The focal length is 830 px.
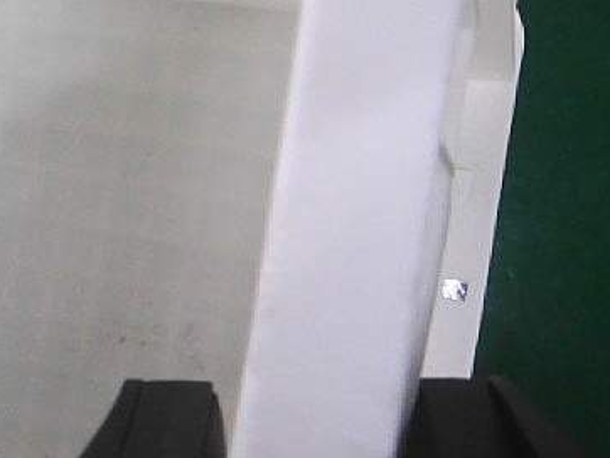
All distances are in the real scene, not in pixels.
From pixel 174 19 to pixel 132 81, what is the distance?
30 millimetres

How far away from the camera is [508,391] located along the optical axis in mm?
107

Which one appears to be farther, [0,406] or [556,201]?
[556,201]

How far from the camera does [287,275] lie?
9.0 centimetres

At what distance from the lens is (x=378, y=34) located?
91 mm

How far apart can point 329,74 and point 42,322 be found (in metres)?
0.266

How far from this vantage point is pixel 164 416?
0.330 ft

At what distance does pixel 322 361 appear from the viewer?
0.090 metres

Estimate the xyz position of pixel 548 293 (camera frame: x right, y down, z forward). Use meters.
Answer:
(0.123, 0.033, 0.422)

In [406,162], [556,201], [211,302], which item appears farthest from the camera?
[556,201]

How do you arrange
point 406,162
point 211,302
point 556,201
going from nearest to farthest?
point 406,162, point 211,302, point 556,201

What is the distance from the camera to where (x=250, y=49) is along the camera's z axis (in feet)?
1.068

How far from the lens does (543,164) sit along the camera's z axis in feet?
1.457

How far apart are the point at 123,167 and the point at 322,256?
0.253m

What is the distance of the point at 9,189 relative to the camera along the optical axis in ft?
1.101

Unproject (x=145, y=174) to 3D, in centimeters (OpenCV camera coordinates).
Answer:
(-6.3, -2.2, 32.9)

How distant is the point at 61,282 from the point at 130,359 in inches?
1.62

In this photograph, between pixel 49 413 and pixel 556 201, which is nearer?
pixel 49 413

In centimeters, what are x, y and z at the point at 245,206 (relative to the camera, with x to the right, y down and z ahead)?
(-2.3, -0.9, 32.4)

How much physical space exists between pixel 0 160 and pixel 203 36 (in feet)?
0.313

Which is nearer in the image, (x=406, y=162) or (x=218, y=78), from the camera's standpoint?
(x=406, y=162)

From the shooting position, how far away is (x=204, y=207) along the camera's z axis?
0.326 m
